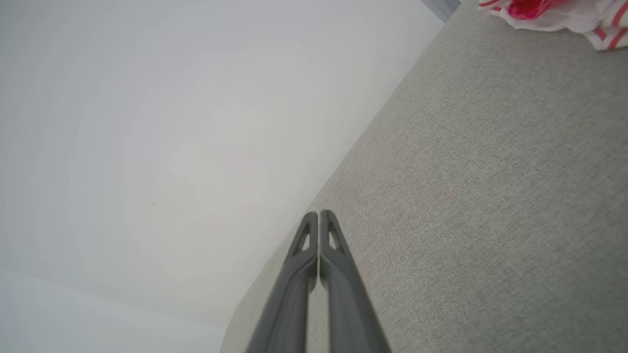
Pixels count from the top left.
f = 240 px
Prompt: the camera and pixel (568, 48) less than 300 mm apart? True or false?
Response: true

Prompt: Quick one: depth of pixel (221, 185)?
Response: 66.9 cm

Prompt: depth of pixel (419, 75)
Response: 34.8 cm

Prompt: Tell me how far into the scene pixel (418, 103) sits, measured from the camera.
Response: 31.1 cm

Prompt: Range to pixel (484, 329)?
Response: 14.2 cm

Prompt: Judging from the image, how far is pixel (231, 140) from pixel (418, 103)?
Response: 45.4 cm

